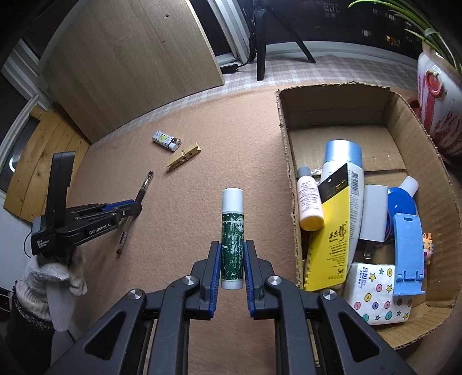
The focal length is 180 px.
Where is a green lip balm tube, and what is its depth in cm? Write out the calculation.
Pixel: (232, 239)
Edges: (231, 290), (233, 187)
Span in pixels = √((233 − 231)² + (290 − 187)²) = 103 px
Physical span ≈ 6.8 cm
Depth = focal length × physical span / span in pixels = 180 × 6.8 / 103 = 11.9 cm
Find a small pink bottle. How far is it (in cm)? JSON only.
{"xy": [309, 202], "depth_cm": 13.8}
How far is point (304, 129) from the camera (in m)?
0.21
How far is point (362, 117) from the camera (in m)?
0.17
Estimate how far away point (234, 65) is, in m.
0.33
